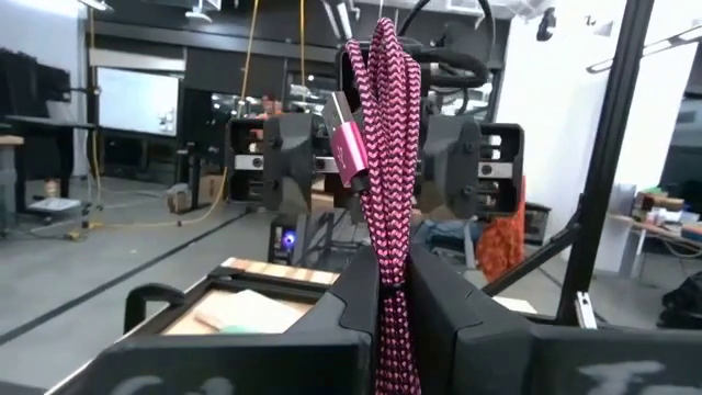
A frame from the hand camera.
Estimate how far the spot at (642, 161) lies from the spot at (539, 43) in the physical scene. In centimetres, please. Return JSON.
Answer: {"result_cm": 174.3}
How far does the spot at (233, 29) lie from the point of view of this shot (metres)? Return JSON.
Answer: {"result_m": 4.521}
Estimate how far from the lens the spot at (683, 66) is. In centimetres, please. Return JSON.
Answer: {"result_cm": 361.6}
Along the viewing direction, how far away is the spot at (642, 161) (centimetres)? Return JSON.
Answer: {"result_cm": 372.7}
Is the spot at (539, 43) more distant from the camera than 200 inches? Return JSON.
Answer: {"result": false}
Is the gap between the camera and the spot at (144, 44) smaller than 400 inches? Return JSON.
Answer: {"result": true}
